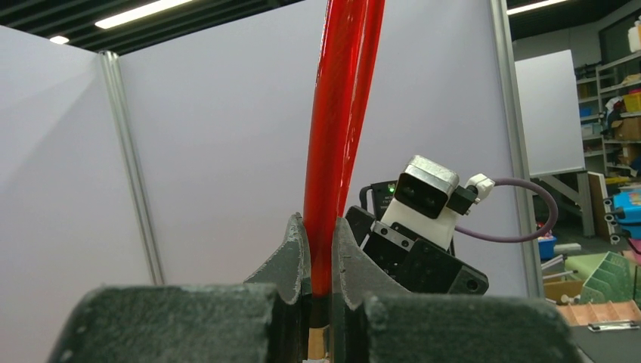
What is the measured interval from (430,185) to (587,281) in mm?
1944

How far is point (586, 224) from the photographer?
352.8 centimetres

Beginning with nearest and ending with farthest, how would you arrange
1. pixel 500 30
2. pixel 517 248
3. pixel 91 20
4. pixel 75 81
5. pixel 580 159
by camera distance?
pixel 500 30, pixel 517 248, pixel 75 81, pixel 91 20, pixel 580 159

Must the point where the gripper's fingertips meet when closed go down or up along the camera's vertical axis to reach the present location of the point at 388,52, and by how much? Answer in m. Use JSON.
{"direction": "up", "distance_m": 0.332}

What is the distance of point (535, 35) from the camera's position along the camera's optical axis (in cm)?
483.3

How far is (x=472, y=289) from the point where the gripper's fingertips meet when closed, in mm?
153

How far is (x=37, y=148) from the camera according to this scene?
0.713m

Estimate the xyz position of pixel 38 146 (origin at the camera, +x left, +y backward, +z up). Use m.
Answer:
(0.640, -0.716, 0.085)

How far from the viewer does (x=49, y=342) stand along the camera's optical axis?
2.241 ft

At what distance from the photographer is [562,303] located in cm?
207.8

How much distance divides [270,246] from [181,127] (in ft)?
1.366

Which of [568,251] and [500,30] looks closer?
[500,30]

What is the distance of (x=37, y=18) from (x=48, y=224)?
316.6cm

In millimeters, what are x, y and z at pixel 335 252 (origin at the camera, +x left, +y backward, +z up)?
(-3, -101, -21)

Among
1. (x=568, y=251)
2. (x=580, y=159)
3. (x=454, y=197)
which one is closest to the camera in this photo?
(x=454, y=197)

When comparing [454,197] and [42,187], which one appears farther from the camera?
[42,187]

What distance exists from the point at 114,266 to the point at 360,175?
2.271ft

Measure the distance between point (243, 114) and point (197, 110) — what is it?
0.136m

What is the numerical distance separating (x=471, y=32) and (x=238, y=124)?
0.610 m

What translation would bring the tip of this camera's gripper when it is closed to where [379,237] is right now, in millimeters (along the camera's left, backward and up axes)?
(-45, -121, -26)

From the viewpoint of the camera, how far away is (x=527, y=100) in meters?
3.581

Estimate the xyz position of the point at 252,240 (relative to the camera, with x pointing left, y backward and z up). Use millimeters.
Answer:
(206, -914, -155)

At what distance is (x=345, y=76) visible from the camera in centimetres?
9.6

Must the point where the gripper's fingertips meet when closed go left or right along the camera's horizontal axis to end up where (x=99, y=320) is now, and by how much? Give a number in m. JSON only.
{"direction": "left", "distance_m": 0.022}

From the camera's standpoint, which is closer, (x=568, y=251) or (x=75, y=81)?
(x=75, y=81)

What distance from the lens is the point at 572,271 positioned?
218.2cm

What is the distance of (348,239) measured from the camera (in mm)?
112
